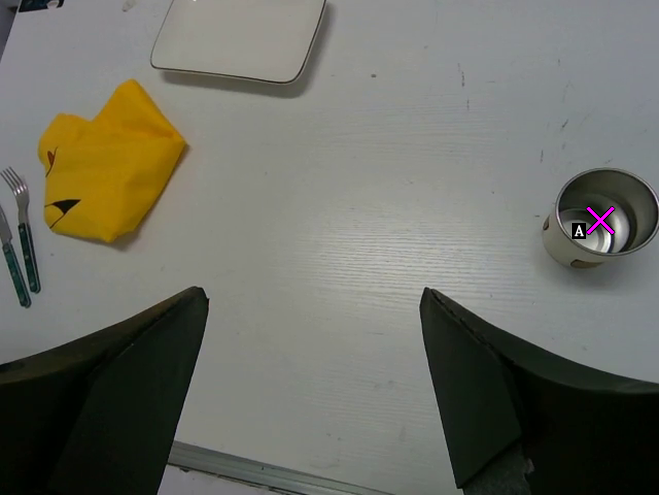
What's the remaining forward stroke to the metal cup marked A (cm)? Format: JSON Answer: {"answer_cm": 19.9}
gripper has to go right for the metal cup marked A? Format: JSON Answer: {"answer": true}
